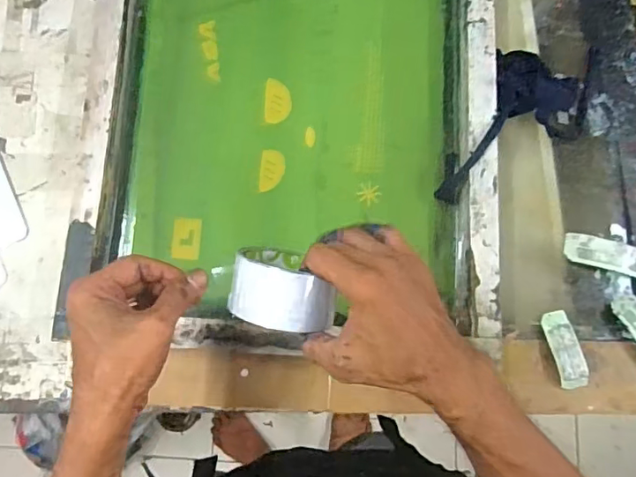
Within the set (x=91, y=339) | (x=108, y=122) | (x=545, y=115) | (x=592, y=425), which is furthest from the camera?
(x=592, y=425)

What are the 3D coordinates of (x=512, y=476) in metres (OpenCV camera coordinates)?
(0.124, 0.154, 0.349)

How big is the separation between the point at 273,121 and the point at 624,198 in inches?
15.91

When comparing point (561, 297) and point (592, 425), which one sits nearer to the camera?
point (561, 297)

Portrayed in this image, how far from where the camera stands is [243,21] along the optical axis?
24.73 inches

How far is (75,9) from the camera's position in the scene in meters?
0.623

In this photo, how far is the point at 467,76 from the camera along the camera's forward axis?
59.8cm

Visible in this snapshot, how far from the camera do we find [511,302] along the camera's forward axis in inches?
25.15

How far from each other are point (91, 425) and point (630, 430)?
1.371m

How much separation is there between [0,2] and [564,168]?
2.320ft

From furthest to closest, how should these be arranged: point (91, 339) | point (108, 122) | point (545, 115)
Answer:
point (545, 115) → point (108, 122) → point (91, 339)

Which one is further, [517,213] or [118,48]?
[517,213]

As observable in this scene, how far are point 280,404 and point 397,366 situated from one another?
24.0 centimetres

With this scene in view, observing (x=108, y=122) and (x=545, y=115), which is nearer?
(x=108, y=122)

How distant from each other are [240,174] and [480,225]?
26.7cm

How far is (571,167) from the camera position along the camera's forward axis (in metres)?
0.636

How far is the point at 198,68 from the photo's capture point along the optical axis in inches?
24.38

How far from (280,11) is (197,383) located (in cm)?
44.0

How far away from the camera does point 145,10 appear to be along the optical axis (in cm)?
62.5

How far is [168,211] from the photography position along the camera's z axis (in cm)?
58.0

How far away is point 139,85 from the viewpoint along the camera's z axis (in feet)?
2.000

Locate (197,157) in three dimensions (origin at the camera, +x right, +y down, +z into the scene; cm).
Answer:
(-14.1, -9.3, 60.0)

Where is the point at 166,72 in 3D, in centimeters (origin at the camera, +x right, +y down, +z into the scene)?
(-18.2, -19.7, 61.6)
